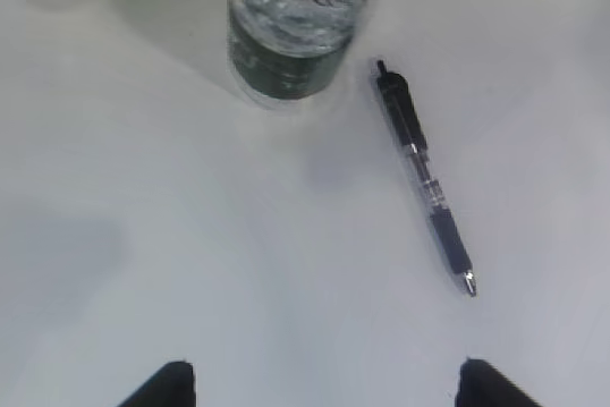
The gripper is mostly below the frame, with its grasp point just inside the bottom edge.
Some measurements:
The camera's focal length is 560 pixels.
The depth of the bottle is 22 centimeters.
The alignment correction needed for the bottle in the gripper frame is 1 centimeter to the left and 7 centimeters up.
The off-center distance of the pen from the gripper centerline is 4 centimeters to the right.
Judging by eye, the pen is 31 centimeters from the camera.
